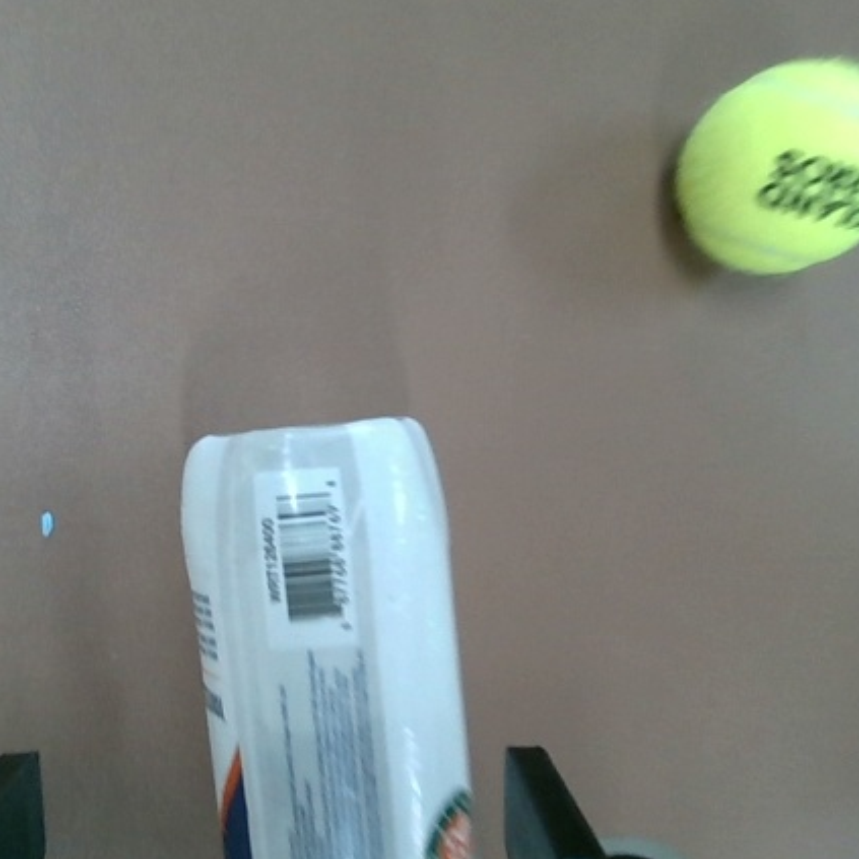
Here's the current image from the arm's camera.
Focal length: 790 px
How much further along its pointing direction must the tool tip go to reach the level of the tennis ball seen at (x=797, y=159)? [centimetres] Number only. 9.7
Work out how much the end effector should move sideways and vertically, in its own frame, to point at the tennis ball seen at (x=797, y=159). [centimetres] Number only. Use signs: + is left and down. (-16.0, -14.9)
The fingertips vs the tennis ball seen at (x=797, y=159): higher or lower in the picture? lower
